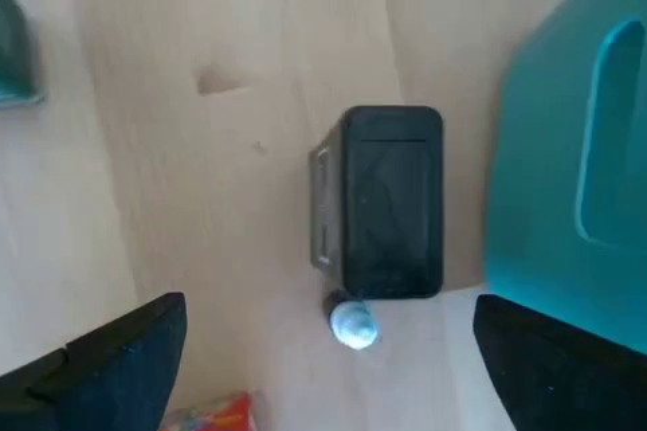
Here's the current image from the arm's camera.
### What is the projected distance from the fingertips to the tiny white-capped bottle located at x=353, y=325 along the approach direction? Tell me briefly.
55 mm from the fingertips.

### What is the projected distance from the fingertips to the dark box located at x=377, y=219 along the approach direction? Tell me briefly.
23 mm from the fingertips.

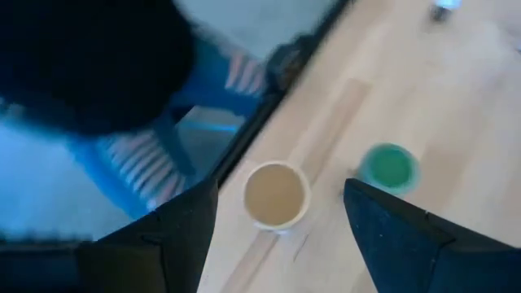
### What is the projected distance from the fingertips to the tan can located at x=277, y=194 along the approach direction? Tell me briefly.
100 mm from the fingertips.

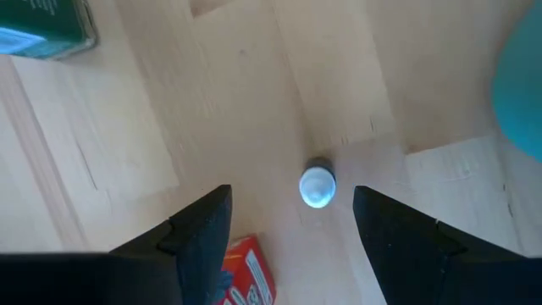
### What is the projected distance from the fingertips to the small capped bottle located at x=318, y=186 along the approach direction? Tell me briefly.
22 mm from the fingertips.

